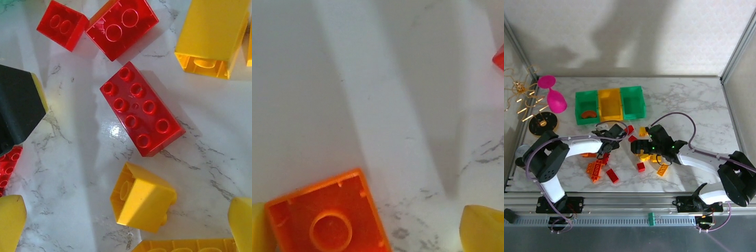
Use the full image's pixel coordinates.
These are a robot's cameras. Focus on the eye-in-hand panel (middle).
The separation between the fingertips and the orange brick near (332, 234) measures 1.6 centimetres.
